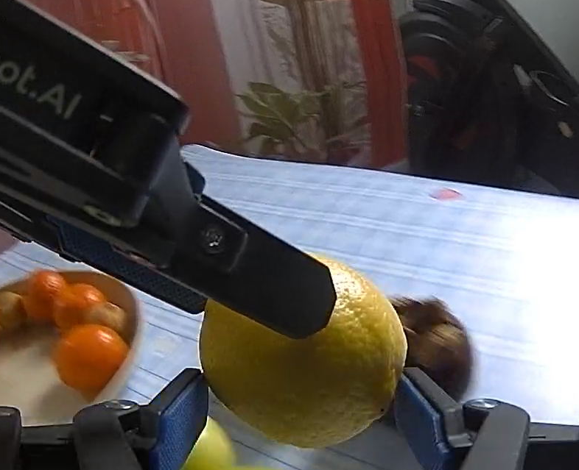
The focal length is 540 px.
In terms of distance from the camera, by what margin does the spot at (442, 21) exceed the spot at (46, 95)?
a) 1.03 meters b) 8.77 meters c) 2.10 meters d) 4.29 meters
a)

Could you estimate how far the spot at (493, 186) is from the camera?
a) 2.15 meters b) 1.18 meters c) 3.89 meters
b)

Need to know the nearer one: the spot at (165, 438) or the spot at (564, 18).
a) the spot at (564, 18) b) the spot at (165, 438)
b)

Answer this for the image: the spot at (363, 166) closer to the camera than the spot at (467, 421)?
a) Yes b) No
b)

